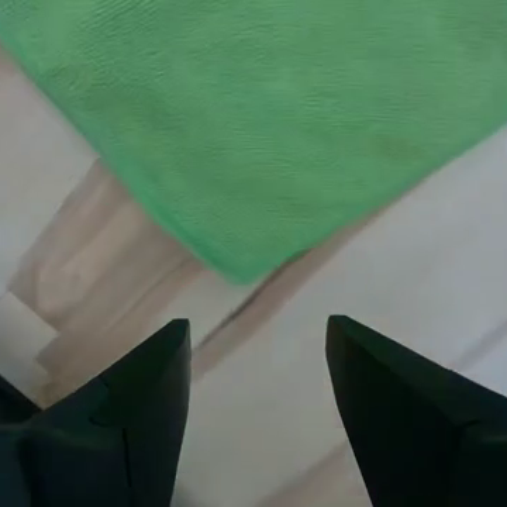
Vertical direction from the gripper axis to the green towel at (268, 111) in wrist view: up
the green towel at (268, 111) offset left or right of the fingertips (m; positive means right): +0.009
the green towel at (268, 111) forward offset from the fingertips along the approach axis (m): 0.078
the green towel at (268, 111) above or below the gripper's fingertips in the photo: above
